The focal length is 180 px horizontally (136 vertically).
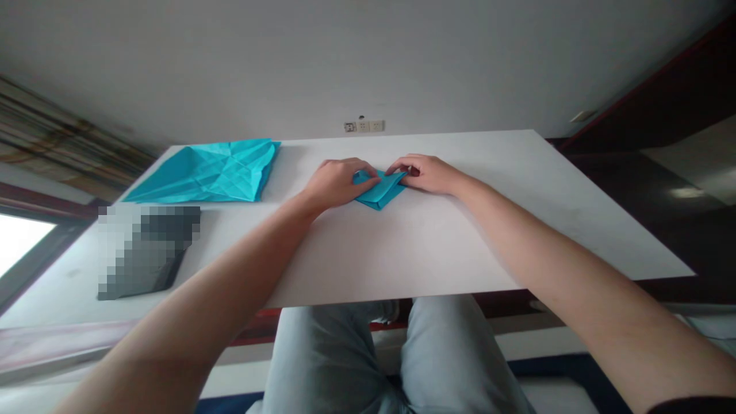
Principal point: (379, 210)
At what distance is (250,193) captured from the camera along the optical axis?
12.48 inches

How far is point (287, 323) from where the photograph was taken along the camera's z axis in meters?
0.368

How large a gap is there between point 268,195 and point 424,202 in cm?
28.8

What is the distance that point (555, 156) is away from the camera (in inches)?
15.17

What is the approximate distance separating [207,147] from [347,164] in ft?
1.187

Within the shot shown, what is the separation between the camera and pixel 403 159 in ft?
1.026

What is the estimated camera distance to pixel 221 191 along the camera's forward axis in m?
0.330

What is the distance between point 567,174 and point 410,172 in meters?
0.310

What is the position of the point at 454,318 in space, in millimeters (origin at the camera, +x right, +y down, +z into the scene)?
(149, 283, 352)

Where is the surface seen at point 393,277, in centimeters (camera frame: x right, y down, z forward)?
(1.9, 12.3, 24.5)

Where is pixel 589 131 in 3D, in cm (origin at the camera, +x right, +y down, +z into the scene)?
(134.7, -66.8, 114.0)

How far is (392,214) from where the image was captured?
30.3cm

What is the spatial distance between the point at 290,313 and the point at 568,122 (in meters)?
2.008

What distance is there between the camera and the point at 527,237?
0.731ft

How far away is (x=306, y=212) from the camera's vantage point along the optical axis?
9.58 inches

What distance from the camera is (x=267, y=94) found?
1029mm
